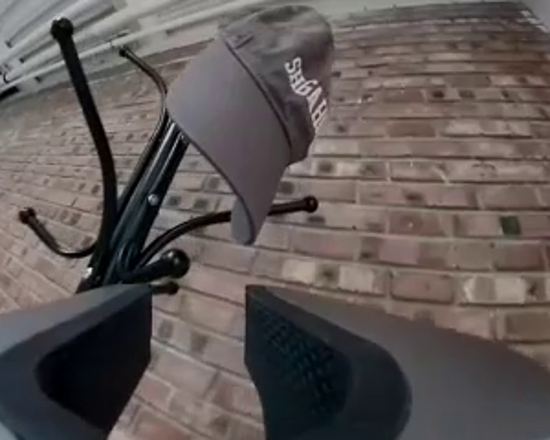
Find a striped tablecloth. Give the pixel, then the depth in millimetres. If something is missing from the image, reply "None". None
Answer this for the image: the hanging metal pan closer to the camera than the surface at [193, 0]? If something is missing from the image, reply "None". None
Find the cap. Give the pixel, then the depth in millimetres. If something is missing from the image, reply "None". [255, 109], 186 mm
Do you see a stand anywhere? Yes.
